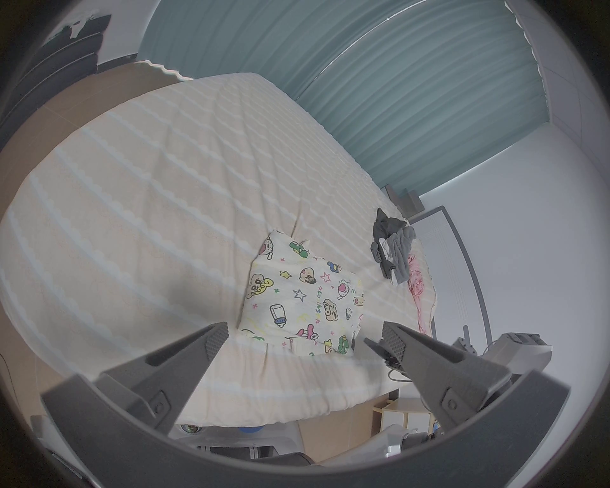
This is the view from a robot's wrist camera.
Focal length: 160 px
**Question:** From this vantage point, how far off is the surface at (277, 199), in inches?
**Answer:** About 16.5 inches

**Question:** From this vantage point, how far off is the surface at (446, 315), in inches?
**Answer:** About 38.3 inches

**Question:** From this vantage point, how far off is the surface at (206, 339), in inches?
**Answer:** About 2.9 inches

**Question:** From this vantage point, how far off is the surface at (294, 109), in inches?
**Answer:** About 32.7 inches

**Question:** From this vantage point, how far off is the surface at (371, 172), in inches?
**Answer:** About 62.2 inches

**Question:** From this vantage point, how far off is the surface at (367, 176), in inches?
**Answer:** About 49.3 inches

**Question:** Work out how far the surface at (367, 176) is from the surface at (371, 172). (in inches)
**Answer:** About 16.6 inches

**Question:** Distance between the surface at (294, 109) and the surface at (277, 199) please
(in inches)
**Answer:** About 32.2 inches

